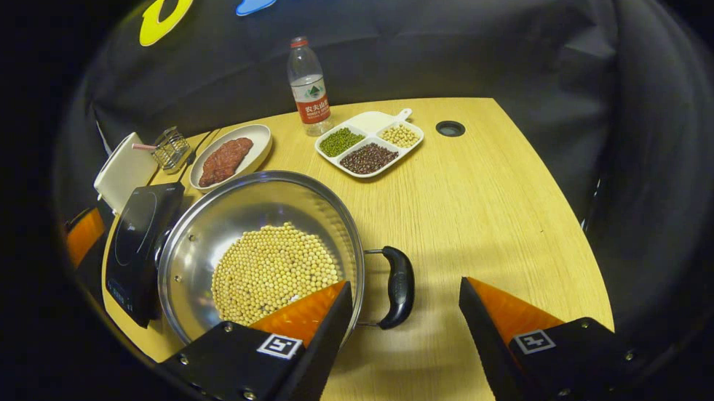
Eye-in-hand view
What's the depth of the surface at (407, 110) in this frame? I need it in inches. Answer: It's 15.9 in away.
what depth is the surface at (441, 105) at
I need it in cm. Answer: Estimated at 44.8 cm.
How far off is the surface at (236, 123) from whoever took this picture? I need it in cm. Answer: The surface at (236, 123) sits about 57.7 cm away.
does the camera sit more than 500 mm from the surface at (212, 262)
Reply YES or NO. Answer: NO
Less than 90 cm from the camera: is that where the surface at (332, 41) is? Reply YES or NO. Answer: YES
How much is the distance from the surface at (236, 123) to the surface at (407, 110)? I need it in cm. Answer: roughly 48.7 cm
